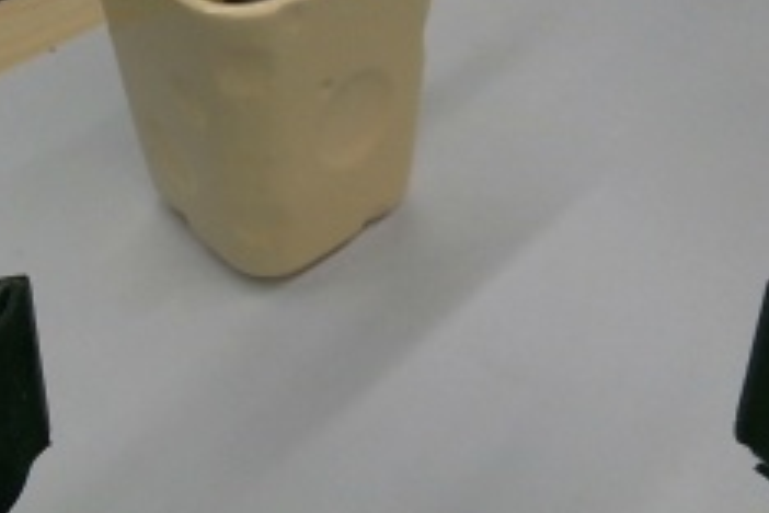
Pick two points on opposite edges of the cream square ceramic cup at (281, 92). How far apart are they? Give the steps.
Real size ≈ 9.6 cm
Edge pixels: (126, 92), (419, 92)
Size in pixels = 419 − 126 = 293 px
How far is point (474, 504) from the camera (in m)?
0.21
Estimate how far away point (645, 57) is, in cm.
34.8
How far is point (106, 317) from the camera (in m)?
0.25
